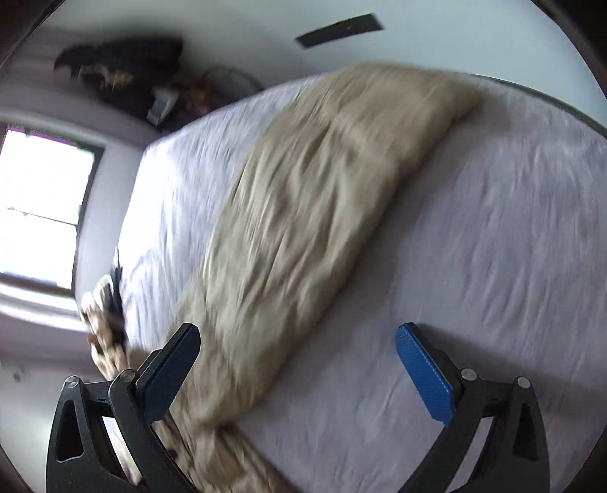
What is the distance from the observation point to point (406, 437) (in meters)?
0.087

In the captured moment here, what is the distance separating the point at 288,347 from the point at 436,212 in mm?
119

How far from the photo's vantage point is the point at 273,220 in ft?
0.517

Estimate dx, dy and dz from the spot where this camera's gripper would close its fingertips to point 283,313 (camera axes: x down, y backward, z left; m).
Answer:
(-0.003, -0.010, 0.010)

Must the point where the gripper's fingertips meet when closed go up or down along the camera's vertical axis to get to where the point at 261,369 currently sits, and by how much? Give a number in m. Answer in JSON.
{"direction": "down", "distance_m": 0.044}

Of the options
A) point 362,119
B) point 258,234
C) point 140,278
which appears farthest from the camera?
point 140,278

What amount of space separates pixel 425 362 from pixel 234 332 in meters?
0.139

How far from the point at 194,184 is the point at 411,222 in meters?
0.308

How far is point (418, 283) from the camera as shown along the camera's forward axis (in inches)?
3.96

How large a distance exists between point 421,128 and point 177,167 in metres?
0.445

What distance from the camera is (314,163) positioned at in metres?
0.139

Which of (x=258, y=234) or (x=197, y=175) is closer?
(x=258, y=234)

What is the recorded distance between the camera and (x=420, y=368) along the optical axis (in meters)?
0.074

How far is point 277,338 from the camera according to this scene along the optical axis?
141 mm

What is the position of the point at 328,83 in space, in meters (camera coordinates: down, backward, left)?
(-0.141, -0.148, -0.025)

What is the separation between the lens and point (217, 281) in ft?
0.675

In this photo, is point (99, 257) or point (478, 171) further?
point (99, 257)

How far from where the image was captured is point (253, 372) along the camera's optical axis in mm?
156

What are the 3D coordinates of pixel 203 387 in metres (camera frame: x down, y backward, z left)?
(0.134, -0.202, 0.097)

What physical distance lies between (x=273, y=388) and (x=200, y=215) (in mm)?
228

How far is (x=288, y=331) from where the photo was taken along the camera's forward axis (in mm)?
138

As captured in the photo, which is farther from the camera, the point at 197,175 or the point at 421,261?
the point at 197,175

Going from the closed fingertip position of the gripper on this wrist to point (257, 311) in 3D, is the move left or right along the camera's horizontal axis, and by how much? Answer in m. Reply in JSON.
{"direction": "left", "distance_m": 0.028}

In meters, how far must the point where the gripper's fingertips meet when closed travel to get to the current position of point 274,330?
0.021

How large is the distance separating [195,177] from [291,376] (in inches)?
11.84

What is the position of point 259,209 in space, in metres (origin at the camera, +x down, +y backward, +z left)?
(-0.037, -0.171, 0.028)

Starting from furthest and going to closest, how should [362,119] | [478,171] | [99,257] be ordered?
[99,257], [362,119], [478,171]
